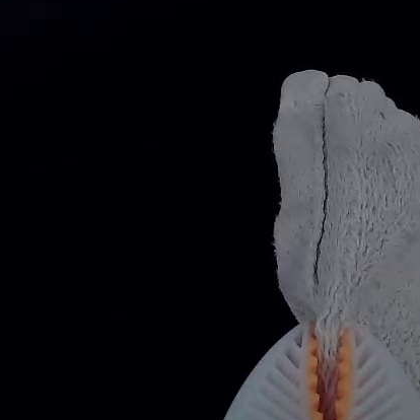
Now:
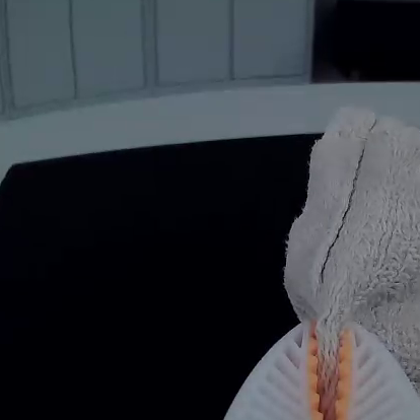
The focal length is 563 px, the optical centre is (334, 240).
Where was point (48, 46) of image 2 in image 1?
out of view
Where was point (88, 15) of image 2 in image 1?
out of view
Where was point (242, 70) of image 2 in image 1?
out of view
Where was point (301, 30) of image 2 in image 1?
out of view
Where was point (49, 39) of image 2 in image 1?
out of view
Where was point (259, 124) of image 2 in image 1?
out of view
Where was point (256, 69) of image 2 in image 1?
out of view
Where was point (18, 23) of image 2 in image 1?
out of view
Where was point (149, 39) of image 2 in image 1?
out of view
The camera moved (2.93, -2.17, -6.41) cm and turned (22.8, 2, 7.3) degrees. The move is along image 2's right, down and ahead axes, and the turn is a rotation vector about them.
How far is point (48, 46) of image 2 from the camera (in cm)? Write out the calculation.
Match in image 1: out of view, so can't triangulate
Depth by eye ≈ 268.6 cm
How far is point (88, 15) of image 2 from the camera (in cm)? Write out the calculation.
Match in image 1: out of view, so can't triangulate
Depth by eye ≈ 267.8 cm
